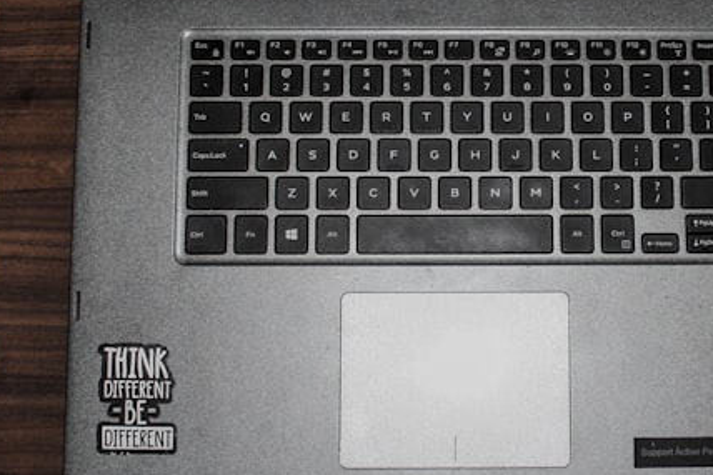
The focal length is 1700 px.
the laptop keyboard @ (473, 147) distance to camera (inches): 31.2
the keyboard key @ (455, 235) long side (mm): 90
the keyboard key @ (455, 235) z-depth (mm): 783
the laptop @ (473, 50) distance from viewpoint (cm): 80.3
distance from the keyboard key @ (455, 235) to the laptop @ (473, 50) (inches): 3.5
